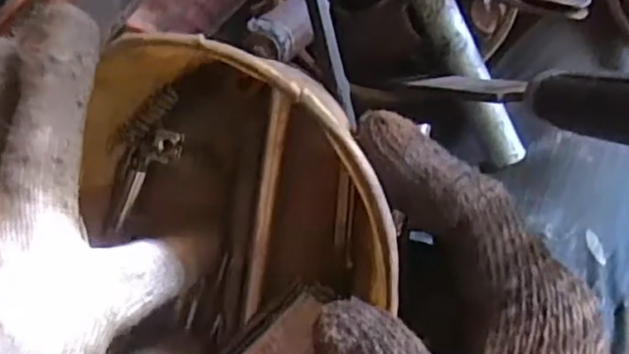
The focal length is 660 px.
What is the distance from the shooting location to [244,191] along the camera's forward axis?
273mm

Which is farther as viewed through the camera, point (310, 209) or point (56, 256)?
point (310, 209)

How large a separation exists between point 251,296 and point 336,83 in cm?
14.7

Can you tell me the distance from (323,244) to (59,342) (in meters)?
0.116

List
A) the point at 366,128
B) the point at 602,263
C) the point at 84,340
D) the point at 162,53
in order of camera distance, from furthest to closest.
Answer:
the point at 602,263, the point at 366,128, the point at 162,53, the point at 84,340

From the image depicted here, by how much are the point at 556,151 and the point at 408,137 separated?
23.0 centimetres

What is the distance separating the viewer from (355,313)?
0.224 meters

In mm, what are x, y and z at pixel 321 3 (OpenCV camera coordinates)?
(3, -95, 358)

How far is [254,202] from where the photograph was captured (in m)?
0.274

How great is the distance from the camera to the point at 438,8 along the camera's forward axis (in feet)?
1.400

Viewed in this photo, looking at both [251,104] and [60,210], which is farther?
[251,104]

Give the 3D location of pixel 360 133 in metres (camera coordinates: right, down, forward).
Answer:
(0.018, -0.017, 0.261)

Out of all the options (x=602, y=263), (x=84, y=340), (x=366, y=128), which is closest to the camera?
(x=84, y=340)

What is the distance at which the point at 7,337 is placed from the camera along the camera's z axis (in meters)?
0.201

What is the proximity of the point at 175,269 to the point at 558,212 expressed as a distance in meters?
0.276

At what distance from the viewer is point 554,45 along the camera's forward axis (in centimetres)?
50.1

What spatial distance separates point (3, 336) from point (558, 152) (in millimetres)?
365

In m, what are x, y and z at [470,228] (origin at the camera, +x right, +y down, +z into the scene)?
(0.055, 0.018, 0.241)

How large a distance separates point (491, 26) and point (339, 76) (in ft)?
0.467

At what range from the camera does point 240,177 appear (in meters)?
0.272

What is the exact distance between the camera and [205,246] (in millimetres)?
290

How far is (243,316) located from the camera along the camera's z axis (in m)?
0.280

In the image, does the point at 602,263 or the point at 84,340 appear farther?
the point at 602,263
